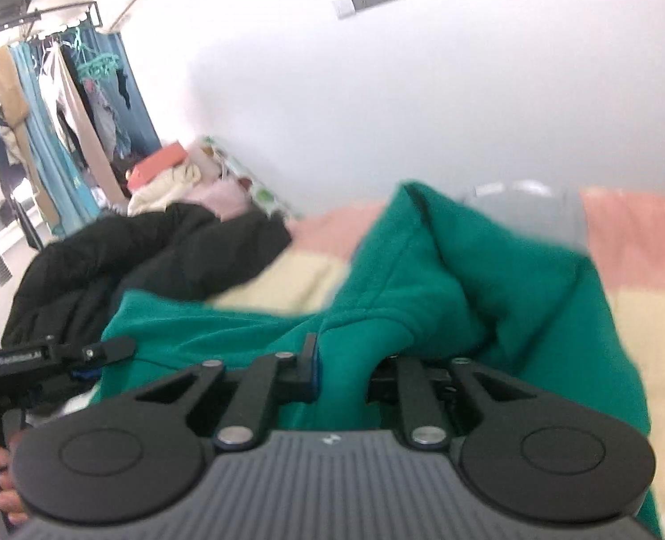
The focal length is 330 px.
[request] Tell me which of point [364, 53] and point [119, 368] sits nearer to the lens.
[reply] point [119, 368]
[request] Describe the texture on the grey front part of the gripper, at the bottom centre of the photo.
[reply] parallel vertical ridges
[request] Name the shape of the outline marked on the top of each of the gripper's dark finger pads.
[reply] oval
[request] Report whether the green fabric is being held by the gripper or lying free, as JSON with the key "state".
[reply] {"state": "held by the gripper"}
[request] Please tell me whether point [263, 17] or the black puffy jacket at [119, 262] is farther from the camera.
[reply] point [263, 17]
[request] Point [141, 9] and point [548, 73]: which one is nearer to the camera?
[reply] point [548, 73]
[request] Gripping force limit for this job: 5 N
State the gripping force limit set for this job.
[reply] 5 N
